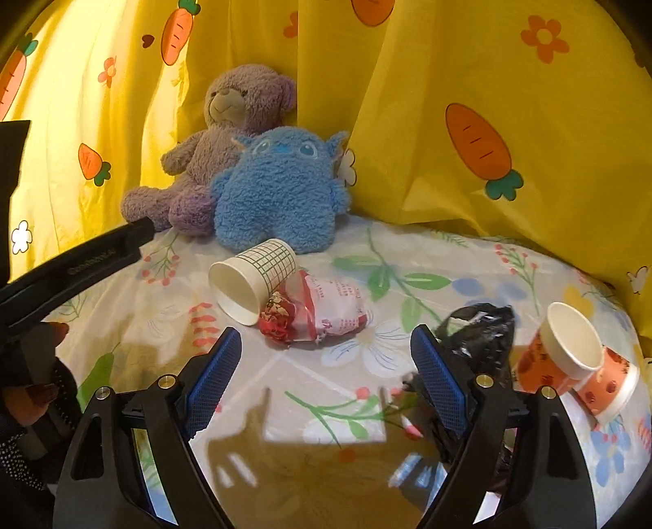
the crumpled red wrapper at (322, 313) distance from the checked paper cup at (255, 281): 6 centimeters
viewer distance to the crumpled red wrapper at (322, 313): 20 centimeters
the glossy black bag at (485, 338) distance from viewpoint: 11 centimeters
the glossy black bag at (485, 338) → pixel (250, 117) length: 46 centimeters
